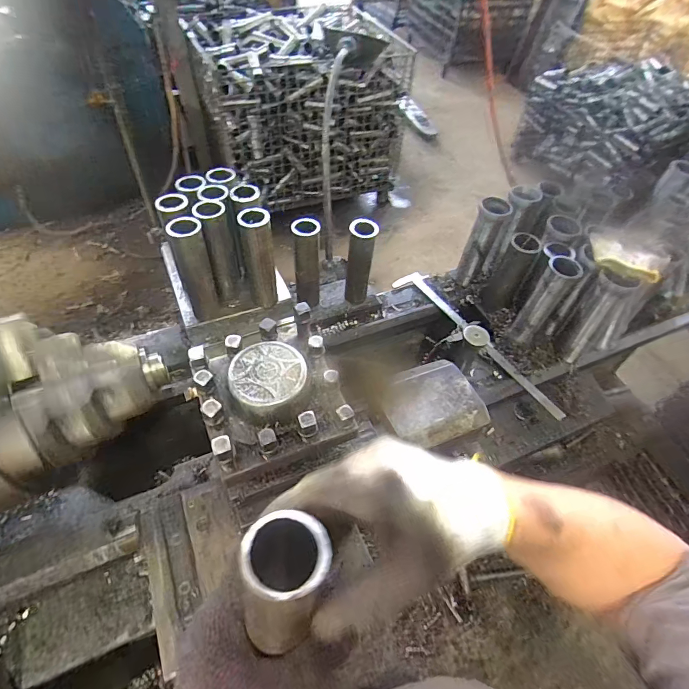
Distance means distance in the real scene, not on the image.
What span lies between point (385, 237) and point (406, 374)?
1751 millimetres

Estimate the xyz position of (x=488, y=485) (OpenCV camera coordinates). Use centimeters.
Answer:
(9.8, 9.5, 28.1)

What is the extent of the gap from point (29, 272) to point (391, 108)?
1892 millimetres

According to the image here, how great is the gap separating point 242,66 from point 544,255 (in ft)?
5.373

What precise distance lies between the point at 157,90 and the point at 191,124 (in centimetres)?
19.1

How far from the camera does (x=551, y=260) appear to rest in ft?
2.192

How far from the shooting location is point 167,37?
178.4cm

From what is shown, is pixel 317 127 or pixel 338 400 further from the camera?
pixel 317 127

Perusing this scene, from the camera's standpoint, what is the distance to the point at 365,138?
81.12 inches

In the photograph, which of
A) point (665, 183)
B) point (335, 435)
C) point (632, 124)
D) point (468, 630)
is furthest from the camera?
point (632, 124)

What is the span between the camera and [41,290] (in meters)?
1.924

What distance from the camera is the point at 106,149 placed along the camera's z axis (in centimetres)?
218.6

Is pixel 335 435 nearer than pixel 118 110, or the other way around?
pixel 335 435

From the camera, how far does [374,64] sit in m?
1.820

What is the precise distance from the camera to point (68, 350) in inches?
19.22

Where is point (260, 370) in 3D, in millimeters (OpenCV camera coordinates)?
(-89, 27, 437)

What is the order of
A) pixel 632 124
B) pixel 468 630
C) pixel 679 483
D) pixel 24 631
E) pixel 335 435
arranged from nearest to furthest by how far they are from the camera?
pixel 335 435 → pixel 24 631 → pixel 679 483 → pixel 468 630 → pixel 632 124

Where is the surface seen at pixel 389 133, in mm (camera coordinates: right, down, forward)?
(224, -1057, 2081)

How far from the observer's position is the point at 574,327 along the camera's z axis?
71.8 cm

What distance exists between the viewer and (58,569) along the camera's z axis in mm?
520

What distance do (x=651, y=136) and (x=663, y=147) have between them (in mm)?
99

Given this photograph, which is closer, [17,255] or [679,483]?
[679,483]

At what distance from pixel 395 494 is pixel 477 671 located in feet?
4.271
